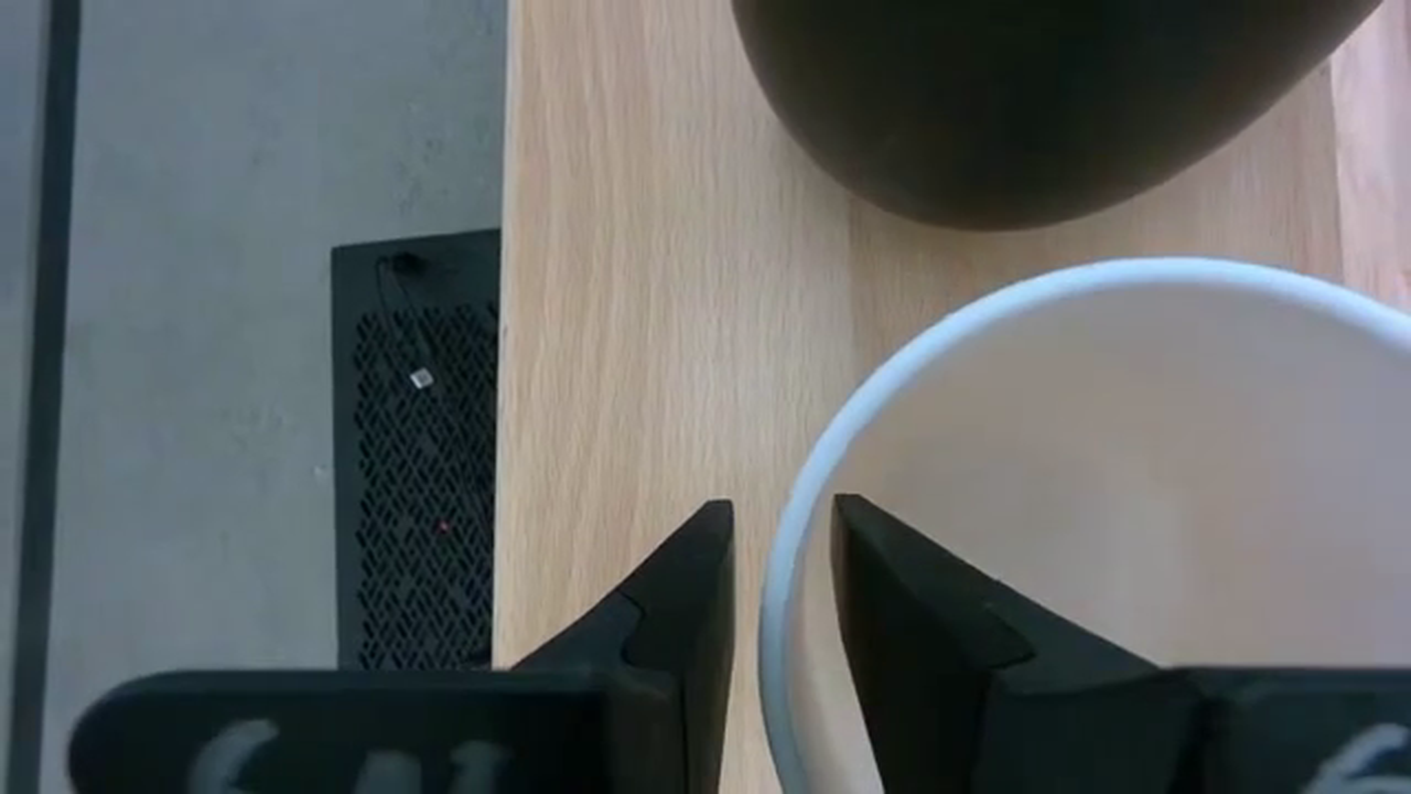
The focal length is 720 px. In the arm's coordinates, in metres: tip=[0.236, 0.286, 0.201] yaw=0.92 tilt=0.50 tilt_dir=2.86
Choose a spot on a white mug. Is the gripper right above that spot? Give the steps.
White mug: pixel (1134, 431)
Where the gripper would land: (778, 529)
Offset right in the image ≈ 0.062 m
Offset up in the image ≈ 0.016 m
Image right, in the arm's axes = (cos(yaw), sin(yaw)) = (cos(0.92), sin(0.92)) = (0.606, 0.796)
Image up, in the arm's axes = (-sin(yaw), cos(yaw)) = (-0.796, 0.606)
Move = offset right × image right + offset up × image up = 0.062 × (0.606, 0.796) + 0.016 × (-0.796, 0.606) = (0.025, 0.059) m
Target = tip + move = (0.236, 0.286) + (0.025, 0.059) = (0.261, 0.345) m
Length of the move = √(0.025² + 0.059²) = 0.064 m
Lined up (within 0.02 m)? 0.064 ≥ 0.02, so no
